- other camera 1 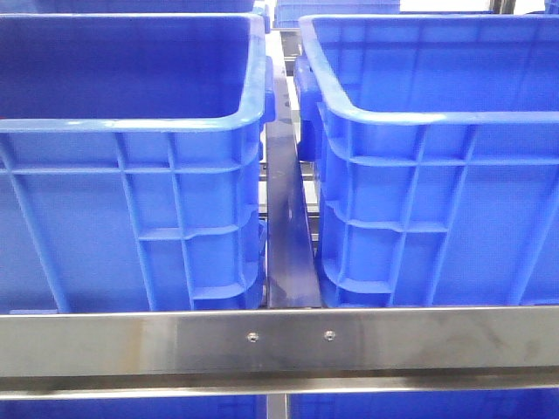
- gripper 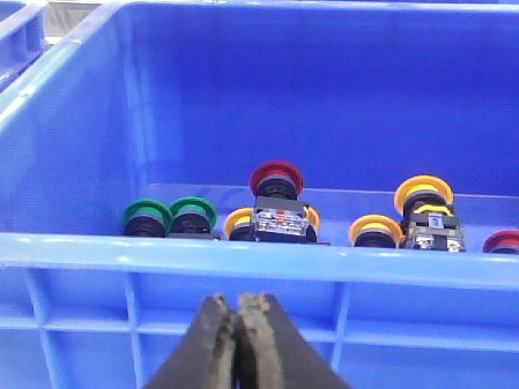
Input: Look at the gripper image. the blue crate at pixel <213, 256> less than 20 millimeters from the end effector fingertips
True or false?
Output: False.
